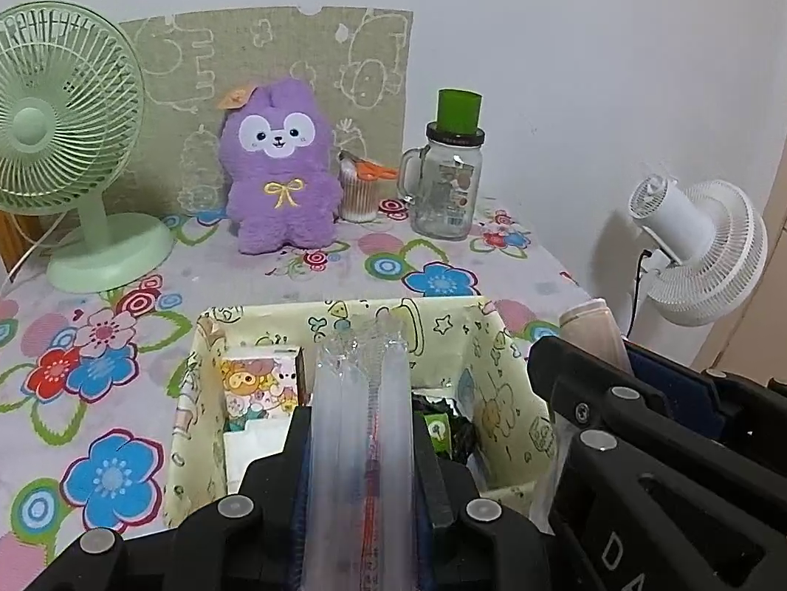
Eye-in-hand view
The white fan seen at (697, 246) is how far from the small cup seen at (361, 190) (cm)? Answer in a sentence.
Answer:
The actual distance between the small cup seen at (361, 190) and the white fan seen at (697, 246) is close to 58.7 cm.
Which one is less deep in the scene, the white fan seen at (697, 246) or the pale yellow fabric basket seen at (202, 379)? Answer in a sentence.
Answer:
Between the white fan seen at (697, 246) and the pale yellow fabric basket seen at (202, 379), the lens is nearest to the pale yellow fabric basket.
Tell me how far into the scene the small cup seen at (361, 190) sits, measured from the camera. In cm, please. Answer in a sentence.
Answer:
Measured from the camera, the small cup seen at (361, 190) is 57.6 cm away.
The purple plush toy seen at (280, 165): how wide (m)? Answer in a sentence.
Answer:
In reality, the purple plush toy seen at (280, 165) is 0.129 m wide.
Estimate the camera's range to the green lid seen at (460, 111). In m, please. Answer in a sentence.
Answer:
Seen from the camera, the green lid seen at (460, 111) lies at a depth of 0.485 m.
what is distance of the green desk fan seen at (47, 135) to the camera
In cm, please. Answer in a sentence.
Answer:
The camera is separated from the green desk fan seen at (47, 135) by 31.4 cm.
